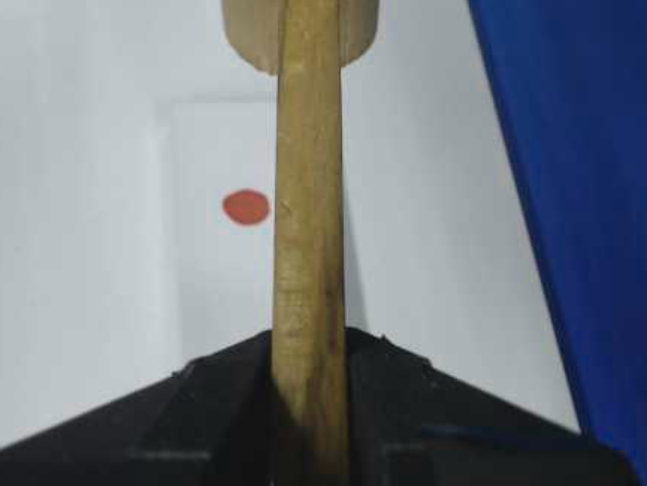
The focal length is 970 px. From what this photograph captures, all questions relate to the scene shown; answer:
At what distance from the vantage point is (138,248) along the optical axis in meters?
0.38

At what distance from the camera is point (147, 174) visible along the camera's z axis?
0.40 meters

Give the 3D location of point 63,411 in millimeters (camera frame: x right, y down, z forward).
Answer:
(-91, 59, 338)

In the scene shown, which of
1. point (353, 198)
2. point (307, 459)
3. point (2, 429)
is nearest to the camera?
point (307, 459)

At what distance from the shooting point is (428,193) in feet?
1.32

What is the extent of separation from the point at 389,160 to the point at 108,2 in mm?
149

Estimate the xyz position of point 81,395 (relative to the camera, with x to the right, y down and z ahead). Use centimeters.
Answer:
(-8.6, 5.4, 34.2)

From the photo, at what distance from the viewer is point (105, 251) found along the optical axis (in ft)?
1.23

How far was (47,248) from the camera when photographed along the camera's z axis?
37.2cm

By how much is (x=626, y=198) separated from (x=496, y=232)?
6.1cm

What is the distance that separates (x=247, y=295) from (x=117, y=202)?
7.3 cm

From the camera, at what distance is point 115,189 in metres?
0.39

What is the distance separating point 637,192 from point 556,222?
41 millimetres

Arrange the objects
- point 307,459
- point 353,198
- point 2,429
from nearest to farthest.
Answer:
point 307,459
point 2,429
point 353,198

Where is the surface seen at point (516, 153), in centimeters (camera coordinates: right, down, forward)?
(8.3, -3.8, 42.0)

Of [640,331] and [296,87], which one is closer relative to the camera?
[296,87]

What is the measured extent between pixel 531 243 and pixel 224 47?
0.524 ft

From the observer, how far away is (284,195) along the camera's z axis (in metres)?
0.14

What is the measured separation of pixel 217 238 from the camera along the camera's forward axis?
36.5 centimetres

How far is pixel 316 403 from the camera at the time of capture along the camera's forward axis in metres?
0.13
